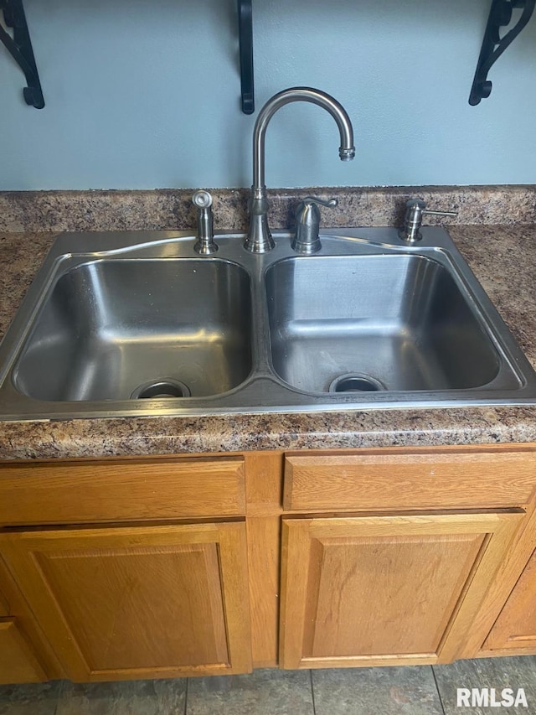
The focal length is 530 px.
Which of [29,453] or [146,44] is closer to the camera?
[29,453]

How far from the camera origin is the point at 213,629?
3.59 feet

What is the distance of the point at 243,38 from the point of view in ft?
3.20

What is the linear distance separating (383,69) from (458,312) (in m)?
0.51

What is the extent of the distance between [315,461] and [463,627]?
62 cm

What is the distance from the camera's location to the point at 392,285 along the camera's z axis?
119cm

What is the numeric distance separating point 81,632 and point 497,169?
1.33 metres

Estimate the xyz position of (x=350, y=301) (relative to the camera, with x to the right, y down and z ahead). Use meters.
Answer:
(0.19, -0.13, 1.21)

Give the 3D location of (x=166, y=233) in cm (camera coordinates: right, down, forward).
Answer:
(-23, -28, 120)

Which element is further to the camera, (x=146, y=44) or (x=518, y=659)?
(x=518, y=659)

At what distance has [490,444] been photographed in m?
0.81

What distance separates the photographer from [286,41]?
1.03m

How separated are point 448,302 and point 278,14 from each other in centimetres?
64

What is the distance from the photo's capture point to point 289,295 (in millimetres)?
1187

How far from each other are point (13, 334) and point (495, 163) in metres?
1.06

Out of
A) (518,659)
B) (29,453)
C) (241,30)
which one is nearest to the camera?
(29,453)

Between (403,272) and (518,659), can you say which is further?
(518,659)

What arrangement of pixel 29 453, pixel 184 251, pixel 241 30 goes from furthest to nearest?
pixel 184 251
pixel 241 30
pixel 29 453

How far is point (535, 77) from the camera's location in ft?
3.60

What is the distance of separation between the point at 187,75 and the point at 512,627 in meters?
1.35

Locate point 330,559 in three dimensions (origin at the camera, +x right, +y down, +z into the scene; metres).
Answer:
(0.11, 0.37, 0.97)

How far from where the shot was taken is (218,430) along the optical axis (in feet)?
2.52

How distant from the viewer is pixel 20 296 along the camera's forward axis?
3.34ft
